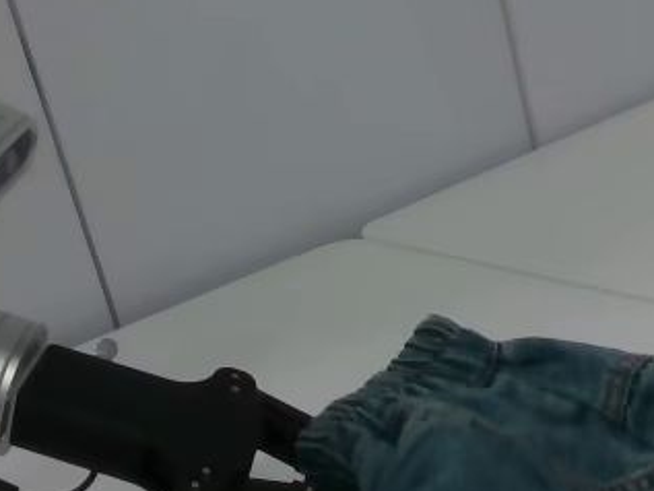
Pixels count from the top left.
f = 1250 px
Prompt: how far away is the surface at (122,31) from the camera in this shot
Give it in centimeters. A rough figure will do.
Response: 88 centimeters

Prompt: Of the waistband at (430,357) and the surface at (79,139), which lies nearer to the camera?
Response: the waistband at (430,357)

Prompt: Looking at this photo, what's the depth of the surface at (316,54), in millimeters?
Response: 966 millimeters

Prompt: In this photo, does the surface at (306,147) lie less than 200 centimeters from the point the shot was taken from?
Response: yep

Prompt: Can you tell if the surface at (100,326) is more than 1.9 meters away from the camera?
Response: nope

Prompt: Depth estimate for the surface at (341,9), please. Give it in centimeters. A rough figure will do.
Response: 97 centimeters

